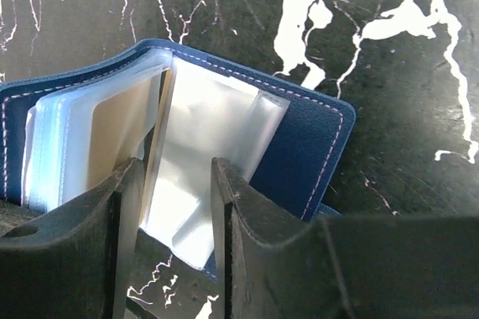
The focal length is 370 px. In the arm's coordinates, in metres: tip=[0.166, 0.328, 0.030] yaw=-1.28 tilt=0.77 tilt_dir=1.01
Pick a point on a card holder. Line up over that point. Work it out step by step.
Card holder: at (226, 111)
Where the gripper would land: (180, 162)
Gap right in the image ≈ 0.019 m
Gap up in the image ≈ 0.024 m
Image right, in the arm's axes = (cos(yaw), sin(yaw)) = (cos(-1.28), sin(-1.28)) = (0.287, -0.958)
Image up, in the arm's axes = (-sin(yaw), cos(yaw)) = (0.958, 0.287)
Move = gap right × image right + gap up × image up = 0.019 × (0.287, -0.958) + 0.024 × (0.958, 0.287) = (0.028, -0.011) m
Target = tip + move = (0.166, 0.328) + (0.028, -0.011) = (0.194, 0.317) m
Distance to move = √(0.028² + (-0.011)²) = 0.030 m
Already lined up (within 0.02 m)? 0.030 ≥ 0.02, so no
